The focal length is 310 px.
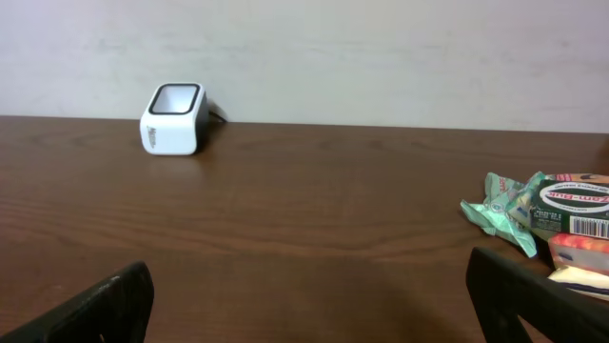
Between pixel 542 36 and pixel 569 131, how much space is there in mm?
192

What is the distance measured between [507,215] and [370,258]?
0.540ft

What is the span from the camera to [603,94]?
52.0 cm

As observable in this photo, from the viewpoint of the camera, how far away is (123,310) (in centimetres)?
7.5

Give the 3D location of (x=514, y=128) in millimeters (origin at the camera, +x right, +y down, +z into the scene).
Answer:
(391, -77, 563)

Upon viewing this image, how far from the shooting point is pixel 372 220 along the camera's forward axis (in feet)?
1.218

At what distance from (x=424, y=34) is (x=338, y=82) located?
0.157 m

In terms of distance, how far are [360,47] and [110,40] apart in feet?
1.466

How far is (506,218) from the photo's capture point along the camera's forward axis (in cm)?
33.9

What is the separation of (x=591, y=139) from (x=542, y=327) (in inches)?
27.41

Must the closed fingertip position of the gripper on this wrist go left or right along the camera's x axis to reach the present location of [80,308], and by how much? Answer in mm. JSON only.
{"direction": "left", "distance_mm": 48}

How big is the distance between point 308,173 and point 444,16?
1.073 ft

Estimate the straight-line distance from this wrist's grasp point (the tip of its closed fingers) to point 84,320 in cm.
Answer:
5.5

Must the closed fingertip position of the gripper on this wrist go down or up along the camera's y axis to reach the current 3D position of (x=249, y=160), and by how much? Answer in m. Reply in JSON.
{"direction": "up", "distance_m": 0.050}

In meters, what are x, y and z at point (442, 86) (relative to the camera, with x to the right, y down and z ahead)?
(0.244, -0.145, 0.534)

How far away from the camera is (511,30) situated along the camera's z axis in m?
0.482

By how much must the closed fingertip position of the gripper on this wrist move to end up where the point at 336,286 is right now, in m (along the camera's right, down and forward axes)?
(0.033, 0.075, 0.196)

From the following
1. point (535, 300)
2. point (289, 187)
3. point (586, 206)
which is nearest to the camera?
point (535, 300)

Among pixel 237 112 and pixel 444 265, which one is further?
pixel 237 112

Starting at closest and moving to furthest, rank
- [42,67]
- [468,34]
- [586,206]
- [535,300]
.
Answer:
[535,300] < [586,206] < [468,34] < [42,67]

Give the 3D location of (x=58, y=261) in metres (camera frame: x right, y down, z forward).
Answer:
(-0.249, 0.094, 0.313)

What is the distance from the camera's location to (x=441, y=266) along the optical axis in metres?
0.311

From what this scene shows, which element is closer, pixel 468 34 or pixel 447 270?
pixel 447 270

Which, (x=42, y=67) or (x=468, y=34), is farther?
(x=42, y=67)

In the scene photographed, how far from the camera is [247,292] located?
0.933 feet

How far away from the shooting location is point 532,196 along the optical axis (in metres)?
0.325

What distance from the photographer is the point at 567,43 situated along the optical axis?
19.14 inches
